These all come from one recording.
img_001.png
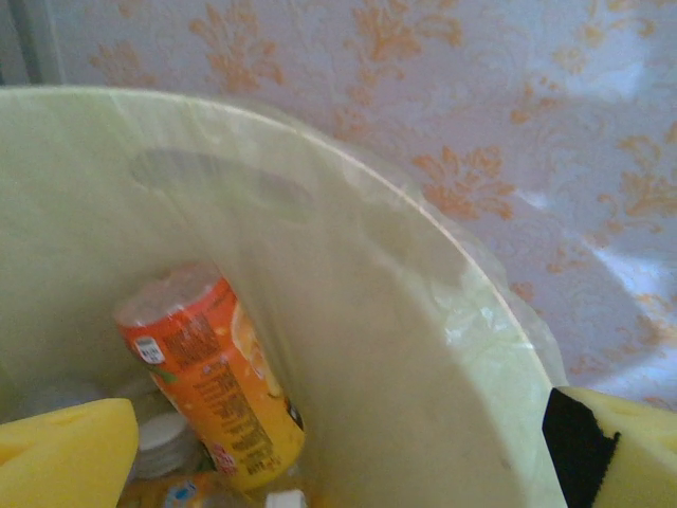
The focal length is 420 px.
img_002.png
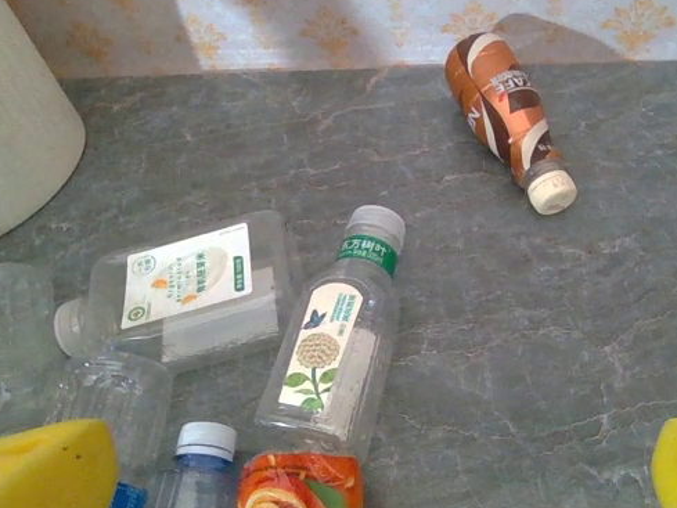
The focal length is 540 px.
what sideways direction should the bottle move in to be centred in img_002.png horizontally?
Left
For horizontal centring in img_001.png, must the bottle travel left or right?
Right
